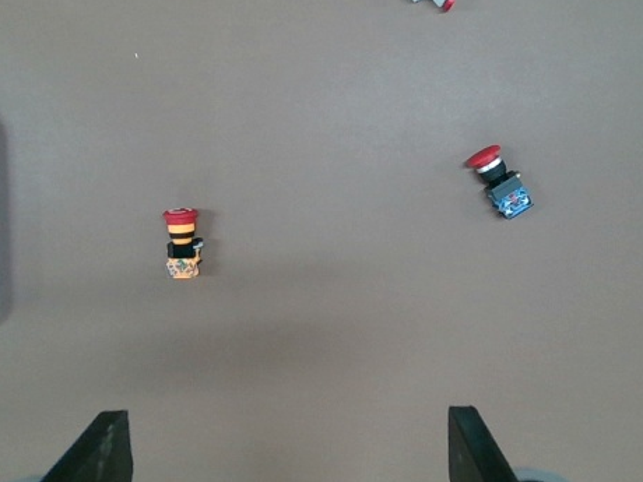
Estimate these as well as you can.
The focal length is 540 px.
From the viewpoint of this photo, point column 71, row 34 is 0.61 m away.
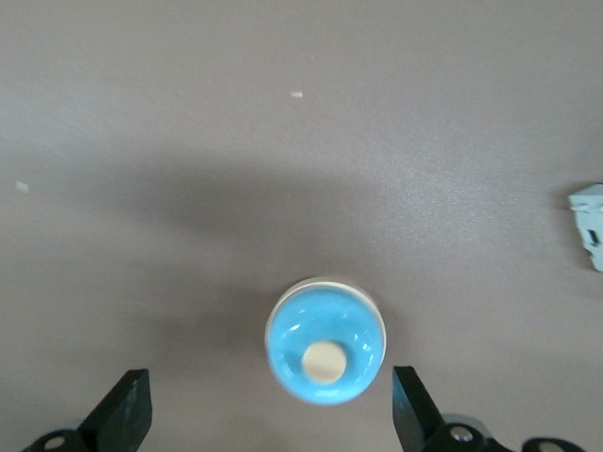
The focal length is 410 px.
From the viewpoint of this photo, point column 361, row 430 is 0.23 m away.
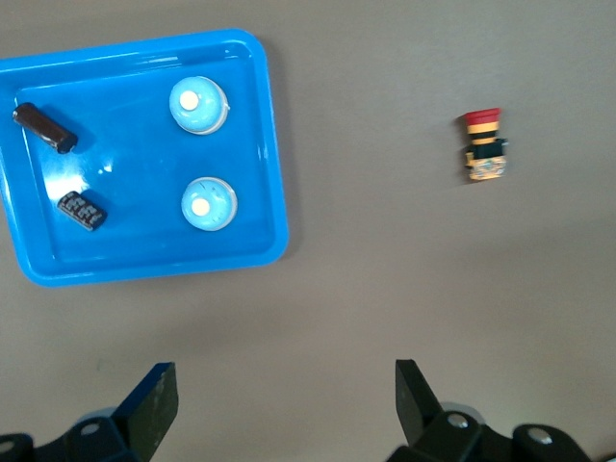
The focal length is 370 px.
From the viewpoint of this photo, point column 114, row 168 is 0.45 m away.
